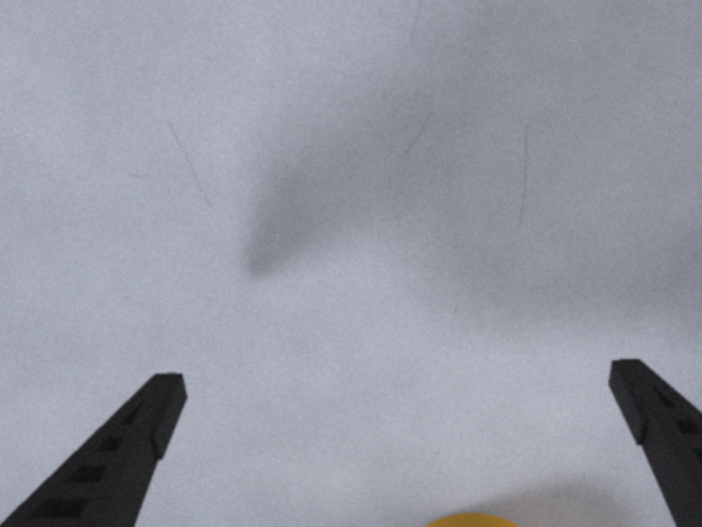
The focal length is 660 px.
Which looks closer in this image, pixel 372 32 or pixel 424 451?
pixel 372 32

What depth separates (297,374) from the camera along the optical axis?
0.144 m

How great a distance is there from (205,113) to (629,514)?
132mm

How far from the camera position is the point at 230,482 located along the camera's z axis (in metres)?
0.159

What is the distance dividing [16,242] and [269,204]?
0.051 meters

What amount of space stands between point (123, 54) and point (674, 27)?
9.4 cm

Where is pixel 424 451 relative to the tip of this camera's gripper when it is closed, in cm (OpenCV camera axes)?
(0.9, 2.4, 4.2)

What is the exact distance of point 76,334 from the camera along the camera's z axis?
14.3 cm

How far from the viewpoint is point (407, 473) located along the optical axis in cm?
15.4

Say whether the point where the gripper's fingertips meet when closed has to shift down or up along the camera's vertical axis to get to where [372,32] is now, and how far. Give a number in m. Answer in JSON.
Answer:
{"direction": "up", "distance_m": 0.058}

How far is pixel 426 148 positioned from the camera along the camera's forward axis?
0.121 m

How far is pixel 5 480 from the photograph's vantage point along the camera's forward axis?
0.163 meters

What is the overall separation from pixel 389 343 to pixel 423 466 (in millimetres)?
34

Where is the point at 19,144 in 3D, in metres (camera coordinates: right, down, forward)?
(-0.061, -0.022, 0.126)

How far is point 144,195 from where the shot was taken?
12.9cm

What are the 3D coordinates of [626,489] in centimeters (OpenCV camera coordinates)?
(6.5, 5.3, 15.2)

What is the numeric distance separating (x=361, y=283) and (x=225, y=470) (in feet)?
0.195

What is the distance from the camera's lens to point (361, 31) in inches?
4.43

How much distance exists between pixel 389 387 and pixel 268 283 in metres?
0.035

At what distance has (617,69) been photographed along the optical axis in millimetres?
112

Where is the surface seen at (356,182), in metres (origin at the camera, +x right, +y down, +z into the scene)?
(0.001, -0.015, 0.124)
